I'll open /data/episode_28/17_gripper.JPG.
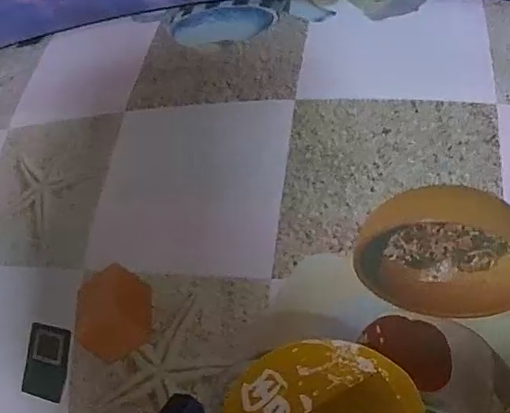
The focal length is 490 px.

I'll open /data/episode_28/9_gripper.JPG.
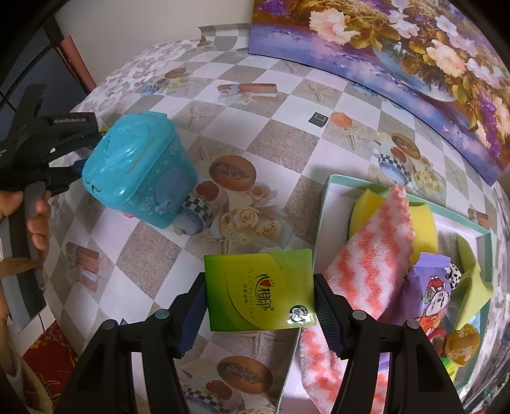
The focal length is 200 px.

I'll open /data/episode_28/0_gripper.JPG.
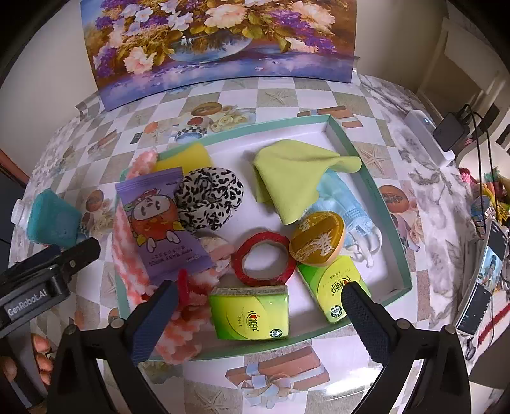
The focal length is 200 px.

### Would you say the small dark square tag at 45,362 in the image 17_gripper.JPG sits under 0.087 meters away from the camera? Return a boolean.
false

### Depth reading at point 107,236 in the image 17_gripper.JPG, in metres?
around 0.159 meters

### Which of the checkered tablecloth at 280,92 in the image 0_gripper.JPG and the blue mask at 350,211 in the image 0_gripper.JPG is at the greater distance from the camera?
the checkered tablecloth

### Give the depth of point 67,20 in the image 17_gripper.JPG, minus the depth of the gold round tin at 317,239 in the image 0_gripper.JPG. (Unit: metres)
0.062 meters

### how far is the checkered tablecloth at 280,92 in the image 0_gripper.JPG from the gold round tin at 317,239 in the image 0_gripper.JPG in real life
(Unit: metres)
around 0.267 meters

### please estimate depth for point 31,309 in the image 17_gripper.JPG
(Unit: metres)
around 0.158 meters

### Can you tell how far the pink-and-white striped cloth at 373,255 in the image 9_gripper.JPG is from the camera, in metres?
around 0.110 meters

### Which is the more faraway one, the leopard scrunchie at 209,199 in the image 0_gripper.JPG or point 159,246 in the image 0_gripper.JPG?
the leopard scrunchie at 209,199 in the image 0_gripper.JPG

